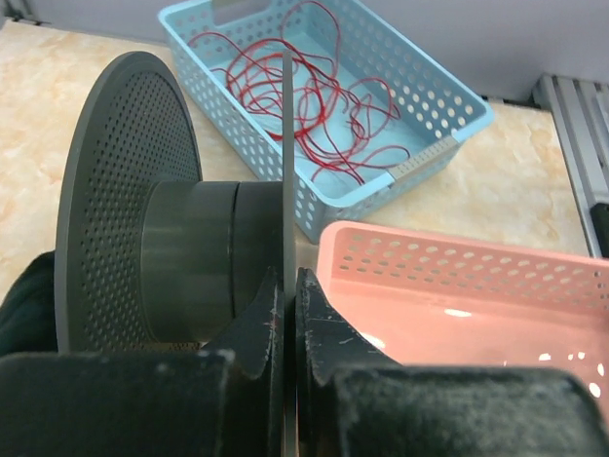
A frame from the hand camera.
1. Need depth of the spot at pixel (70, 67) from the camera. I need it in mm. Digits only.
490
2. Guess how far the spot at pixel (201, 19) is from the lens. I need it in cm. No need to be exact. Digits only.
45
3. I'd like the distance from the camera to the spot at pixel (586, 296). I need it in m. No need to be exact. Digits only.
0.36
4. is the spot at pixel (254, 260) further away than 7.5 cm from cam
Yes.
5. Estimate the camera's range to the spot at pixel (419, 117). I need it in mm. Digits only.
481
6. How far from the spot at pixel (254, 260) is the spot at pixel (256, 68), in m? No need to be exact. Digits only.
0.41
